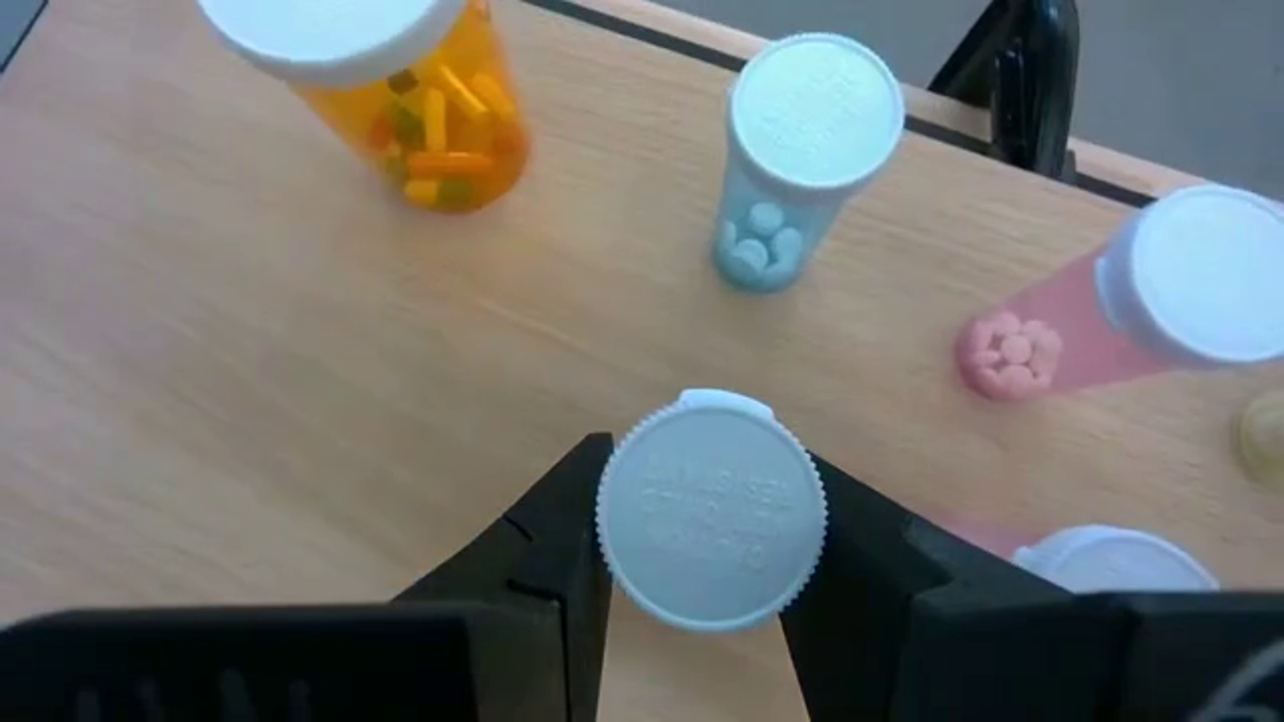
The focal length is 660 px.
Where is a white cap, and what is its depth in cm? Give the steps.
Pixel: (711, 494)
Opposite edges: (634, 427), (787, 603)
Apparent size = √((787 - 634)² + (603 - 427)²) = 233 px
True size ≈ 2.6 cm
Depth = focal length × true size / apparent size = 660 × 2.6 / 233 = 7.4 cm
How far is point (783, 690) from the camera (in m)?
0.14
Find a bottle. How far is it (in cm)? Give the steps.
Pixel: (813, 103)
Opposite edges: (728, 111), (846, 202)
Apparent size = √((846 - 728)² + (202 - 111)²) = 149 px
True size ≈ 2.3 cm
Depth = focal length × true size / apparent size = 660 × 2.3 / 149 = 10.2 cm
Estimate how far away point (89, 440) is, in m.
0.16
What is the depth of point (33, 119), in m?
0.17
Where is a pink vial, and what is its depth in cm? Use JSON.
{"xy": [1160, 303], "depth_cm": 9.1}
